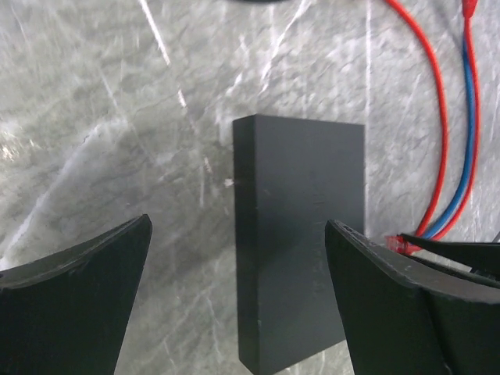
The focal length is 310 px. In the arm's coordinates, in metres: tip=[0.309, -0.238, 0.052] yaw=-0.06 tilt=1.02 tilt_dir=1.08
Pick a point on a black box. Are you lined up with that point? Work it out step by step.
Black box: pixel (299, 168)
Going straight down, the gripper lands at: (200, 218)
Gap right in the image: about 0.054 m
Gap up in the image: about 0.031 m
Image right, in the arm's axes = (cos(yaw), sin(yaw)) = (cos(-0.06), sin(-0.06)) = (0.998, -0.060)
Image up, in the arm's axes = (-sin(yaw), cos(yaw)) = (0.060, 0.998)
Move = gap right * image right + gap up * image up = 0.054 * (0.998, -0.060) + 0.031 * (0.060, 0.998) = (0.056, 0.028) m
New position = tip + move = (0.309, -0.238) + (0.056, 0.028) = (0.365, -0.210) m
Length of the move = sqrt(0.056^2 + 0.028^2) = 0.063 m
Lined up (within 0.02 m)? 0.063 >= 0.02, so no
